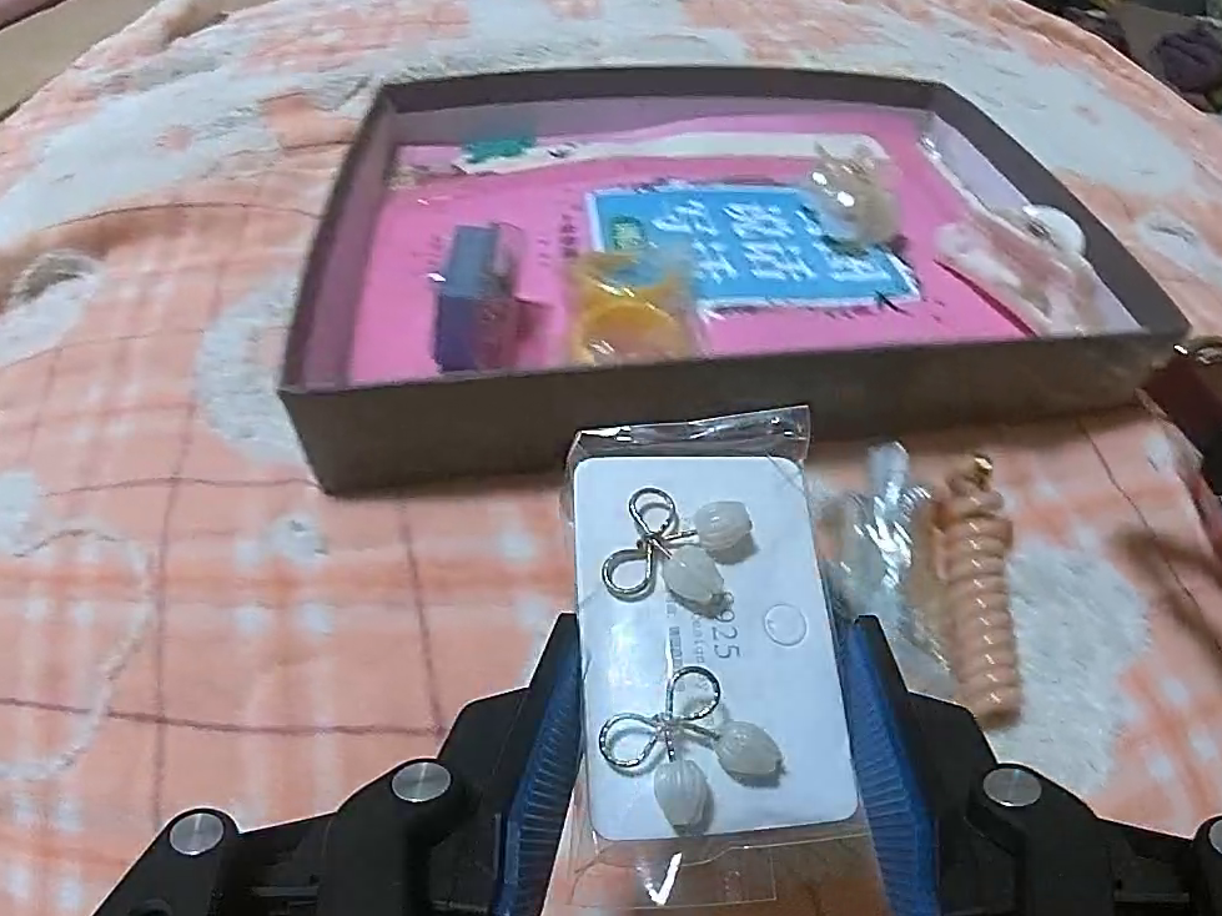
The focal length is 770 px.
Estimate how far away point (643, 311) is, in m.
0.249
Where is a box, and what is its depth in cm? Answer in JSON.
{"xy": [714, 378], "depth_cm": 20.5}
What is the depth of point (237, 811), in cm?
14.2
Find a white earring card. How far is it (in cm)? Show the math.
Pixel: (715, 635)
Opposite edges: (581, 644), (832, 615)
Size in pixels = sqrt((832 - 581)^2 + (644 - 615)^2) = 253 px
Real size: about 4.0 cm
Depth = focal length * real size / size in pixels = 770 * 4.0 / 253 = 12.2 cm
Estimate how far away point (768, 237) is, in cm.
30.7
